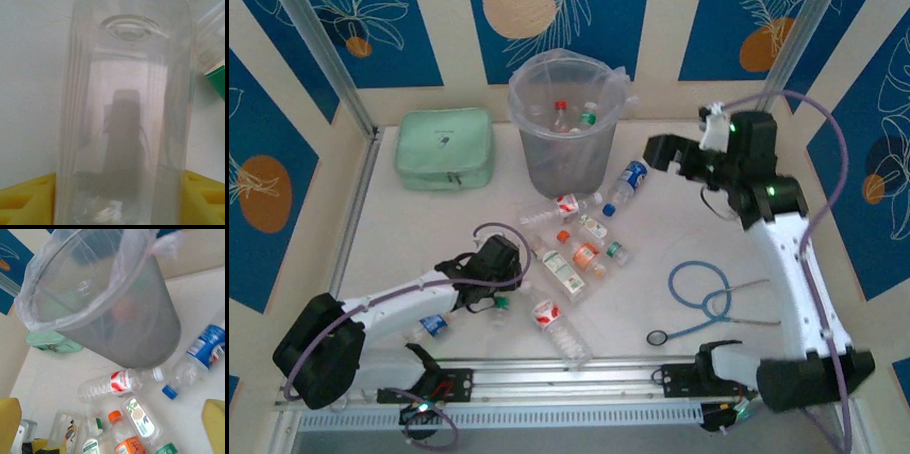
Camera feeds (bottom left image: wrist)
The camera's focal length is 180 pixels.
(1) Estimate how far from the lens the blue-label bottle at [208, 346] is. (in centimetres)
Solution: 35.7 centimetres
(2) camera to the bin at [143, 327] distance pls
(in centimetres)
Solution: 32.0 centimetres
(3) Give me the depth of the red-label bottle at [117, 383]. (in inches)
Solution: 16.7 inches
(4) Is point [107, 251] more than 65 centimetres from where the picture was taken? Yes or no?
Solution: No
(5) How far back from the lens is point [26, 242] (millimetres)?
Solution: 590 millimetres
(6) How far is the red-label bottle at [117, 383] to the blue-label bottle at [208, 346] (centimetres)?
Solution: 20.7 centimetres
